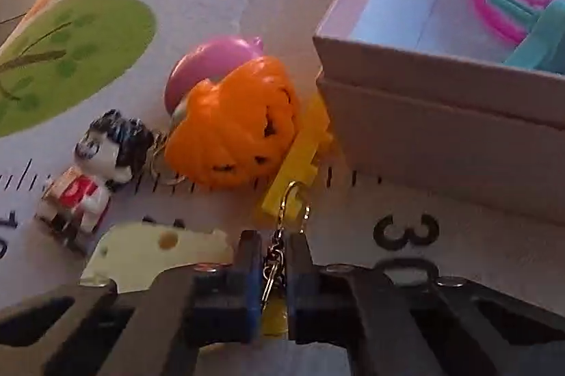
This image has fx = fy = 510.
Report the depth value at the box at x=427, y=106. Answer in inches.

About 5.5 in.

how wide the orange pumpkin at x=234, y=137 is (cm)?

Around 5.4 cm across.

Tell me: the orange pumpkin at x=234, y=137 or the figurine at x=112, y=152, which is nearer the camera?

Should be the orange pumpkin.

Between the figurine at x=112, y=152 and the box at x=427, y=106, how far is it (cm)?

The distance is about 13.4 cm.

